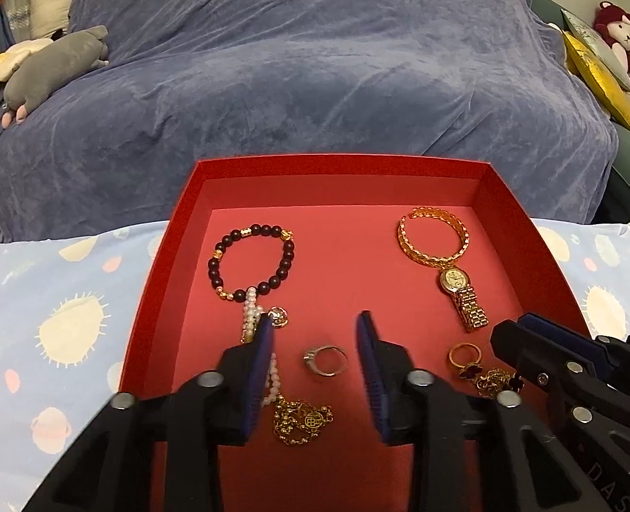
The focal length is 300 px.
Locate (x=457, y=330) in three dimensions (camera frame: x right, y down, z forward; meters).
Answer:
(0.091, 0.048, 0.172)

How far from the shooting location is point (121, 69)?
1.942 feet

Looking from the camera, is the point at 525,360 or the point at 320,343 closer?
the point at 525,360

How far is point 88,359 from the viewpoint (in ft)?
0.48

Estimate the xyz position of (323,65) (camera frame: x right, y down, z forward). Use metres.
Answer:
(0.018, -0.397, 0.536)

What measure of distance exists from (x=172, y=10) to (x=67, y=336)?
3.541 ft

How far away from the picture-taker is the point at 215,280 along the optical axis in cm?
18.8

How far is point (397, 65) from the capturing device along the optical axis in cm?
55.8

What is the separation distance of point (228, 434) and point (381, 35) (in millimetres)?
975

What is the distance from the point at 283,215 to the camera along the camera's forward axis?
23.5 centimetres

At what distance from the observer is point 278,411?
0.460 ft

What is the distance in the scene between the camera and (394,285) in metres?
0.20

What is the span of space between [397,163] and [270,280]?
0.13m

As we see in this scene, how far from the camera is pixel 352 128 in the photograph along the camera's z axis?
56.5 centimetres

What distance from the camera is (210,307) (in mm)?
182

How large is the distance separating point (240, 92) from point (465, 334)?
562mm

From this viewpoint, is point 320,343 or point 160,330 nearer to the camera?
point 160,330

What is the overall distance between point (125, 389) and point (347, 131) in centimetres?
57.8

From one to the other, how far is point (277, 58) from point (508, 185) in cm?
63.5

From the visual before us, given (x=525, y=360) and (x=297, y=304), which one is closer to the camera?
(x=525, y=360)

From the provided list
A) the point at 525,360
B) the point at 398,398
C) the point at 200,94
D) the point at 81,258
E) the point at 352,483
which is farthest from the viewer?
the point at 200,94

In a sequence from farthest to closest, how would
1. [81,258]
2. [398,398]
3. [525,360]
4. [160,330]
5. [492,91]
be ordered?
[492,91], [81,258], [160,330], [525,360], [398,398]

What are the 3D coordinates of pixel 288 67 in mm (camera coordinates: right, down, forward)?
(-55, -389, 529)
